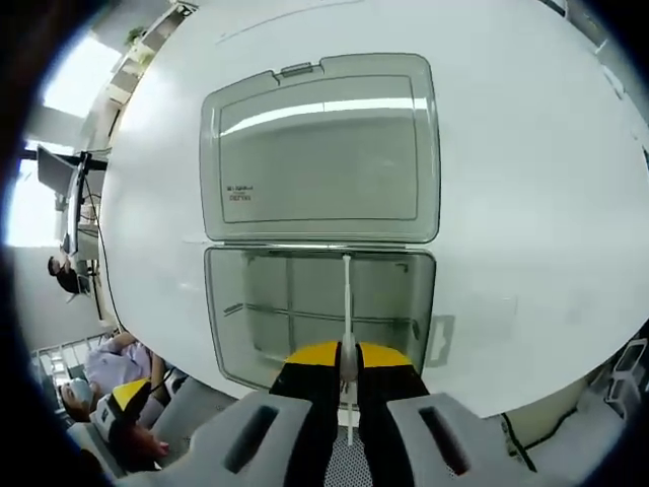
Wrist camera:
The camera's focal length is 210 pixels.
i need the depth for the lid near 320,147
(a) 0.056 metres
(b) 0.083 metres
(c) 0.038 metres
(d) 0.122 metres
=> d
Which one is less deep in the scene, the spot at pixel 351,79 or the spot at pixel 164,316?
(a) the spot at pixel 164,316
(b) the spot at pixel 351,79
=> b
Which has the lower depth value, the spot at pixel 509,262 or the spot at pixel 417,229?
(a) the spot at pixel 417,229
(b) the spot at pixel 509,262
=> a
